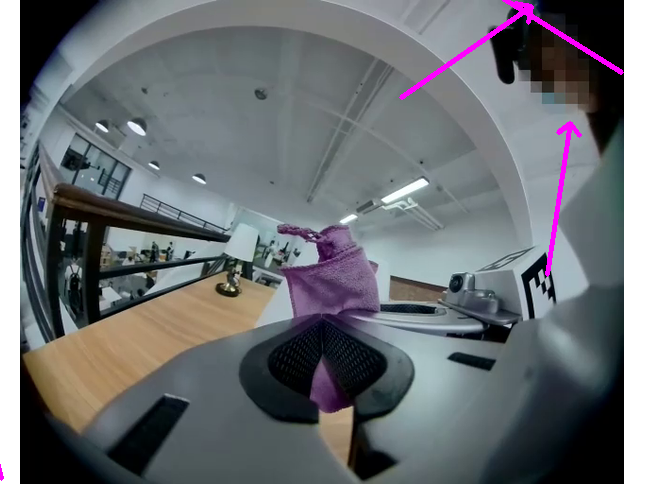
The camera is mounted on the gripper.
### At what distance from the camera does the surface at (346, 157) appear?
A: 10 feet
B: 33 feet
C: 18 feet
A

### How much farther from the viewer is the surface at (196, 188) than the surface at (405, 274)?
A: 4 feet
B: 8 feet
A

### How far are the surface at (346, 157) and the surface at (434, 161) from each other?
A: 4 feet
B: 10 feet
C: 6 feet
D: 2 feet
C

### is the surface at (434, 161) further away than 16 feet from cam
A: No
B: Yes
A

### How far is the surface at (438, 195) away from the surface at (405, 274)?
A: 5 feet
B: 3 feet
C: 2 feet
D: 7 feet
D

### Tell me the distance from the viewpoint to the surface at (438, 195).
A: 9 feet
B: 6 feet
A

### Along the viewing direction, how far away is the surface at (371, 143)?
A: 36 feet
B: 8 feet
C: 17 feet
B

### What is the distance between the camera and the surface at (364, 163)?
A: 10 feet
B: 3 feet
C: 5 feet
A

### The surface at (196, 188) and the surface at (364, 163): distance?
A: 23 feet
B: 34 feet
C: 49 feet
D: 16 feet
A

